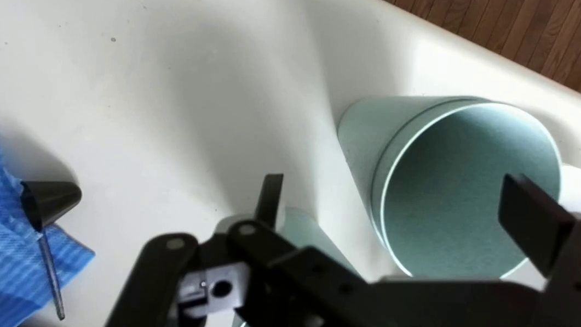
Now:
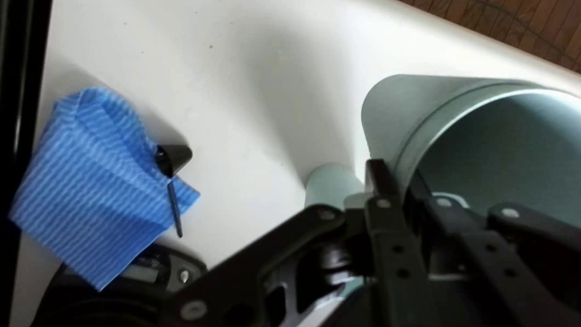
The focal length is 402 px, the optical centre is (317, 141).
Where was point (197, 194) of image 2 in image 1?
[90, 254]
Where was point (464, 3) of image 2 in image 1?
hidden
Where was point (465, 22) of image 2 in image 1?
hidden
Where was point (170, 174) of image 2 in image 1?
[38, 226]
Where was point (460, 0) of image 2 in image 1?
hidden
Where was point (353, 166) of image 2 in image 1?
[315, 212]
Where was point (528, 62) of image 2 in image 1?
[537, 78]
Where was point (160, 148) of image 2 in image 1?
[26, 187]
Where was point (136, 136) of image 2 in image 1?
out of view
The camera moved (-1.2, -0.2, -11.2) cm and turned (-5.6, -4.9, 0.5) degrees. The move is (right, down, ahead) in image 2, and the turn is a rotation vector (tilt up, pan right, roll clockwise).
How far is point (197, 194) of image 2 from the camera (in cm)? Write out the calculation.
Same point in image 1: (90, 254)
Lens distortion: small
Without the rotation = (90, 254) rotated by (5.6, 4.9, -0.5) degrees = (138, 210)
Disparity in x = 138 - 197 = -59 px
Pixels from centre = 138 - 317 = -179 px
Depth = (focal length × move right - pixels from centre × move ahead) / disparity = (402 × (-1.2) - (-179) × (-11.2)) / (-59) = (-482.4 - 2004.8) / (-59) = -2487.2 / (-59) = 42.2 cm
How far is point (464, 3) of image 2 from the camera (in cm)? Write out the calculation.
Same point in image 1: hidden, so can't triangulate
Depth ≈ 135.6 cm
